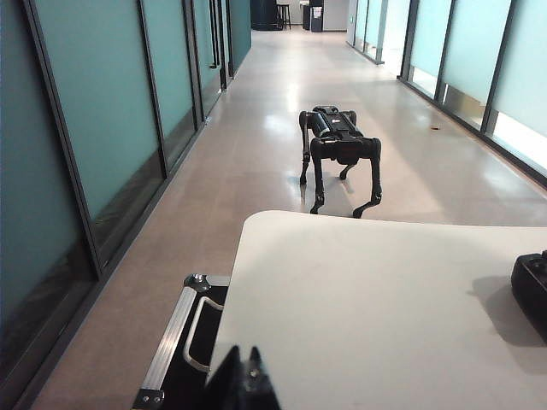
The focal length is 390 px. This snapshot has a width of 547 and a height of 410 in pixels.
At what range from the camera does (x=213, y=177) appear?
2.412m

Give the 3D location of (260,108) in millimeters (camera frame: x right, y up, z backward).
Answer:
(-203, 959, -3829)

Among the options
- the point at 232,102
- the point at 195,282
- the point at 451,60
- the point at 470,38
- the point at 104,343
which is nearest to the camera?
the point at 195,282

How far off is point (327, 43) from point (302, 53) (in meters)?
1.033

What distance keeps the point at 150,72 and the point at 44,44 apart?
0.944m

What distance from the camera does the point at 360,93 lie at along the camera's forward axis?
440.9 centimetres

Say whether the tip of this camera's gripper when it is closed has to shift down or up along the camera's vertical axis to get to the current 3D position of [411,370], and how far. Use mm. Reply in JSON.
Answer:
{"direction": "down", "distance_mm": 112}

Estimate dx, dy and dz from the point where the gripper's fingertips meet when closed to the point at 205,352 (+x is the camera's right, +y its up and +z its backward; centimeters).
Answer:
(-7.1, -11.8, -32.0)

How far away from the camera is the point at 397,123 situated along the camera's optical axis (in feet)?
11.181

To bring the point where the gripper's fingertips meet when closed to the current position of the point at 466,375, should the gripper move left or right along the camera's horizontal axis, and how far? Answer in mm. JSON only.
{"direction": "right", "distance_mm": 176}

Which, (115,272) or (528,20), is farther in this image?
(528,20)

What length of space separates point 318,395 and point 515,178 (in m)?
2.516

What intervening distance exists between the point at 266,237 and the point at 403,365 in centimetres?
24.9

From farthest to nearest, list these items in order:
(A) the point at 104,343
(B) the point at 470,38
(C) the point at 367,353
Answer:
(B) the point at 470,38
(A) the point at 104,343
(C) the point at 367,353

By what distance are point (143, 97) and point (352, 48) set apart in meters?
5.801

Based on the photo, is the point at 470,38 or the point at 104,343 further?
the point at 470,38

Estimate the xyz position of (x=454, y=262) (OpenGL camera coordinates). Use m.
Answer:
(0.223, -0.073, -0.500)

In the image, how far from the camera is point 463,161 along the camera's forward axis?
2622 mm

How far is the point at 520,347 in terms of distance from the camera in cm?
38.0

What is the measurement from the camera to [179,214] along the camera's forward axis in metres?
2.007

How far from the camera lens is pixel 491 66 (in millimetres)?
2912

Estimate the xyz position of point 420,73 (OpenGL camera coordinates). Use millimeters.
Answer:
(1582, 1502, -4428)

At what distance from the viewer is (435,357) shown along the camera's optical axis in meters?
0.368

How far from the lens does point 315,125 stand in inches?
77.57

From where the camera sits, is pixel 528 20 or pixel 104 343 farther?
pixel 528 20

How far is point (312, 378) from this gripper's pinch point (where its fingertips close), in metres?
0.279

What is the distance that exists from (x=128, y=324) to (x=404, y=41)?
457.9 cm
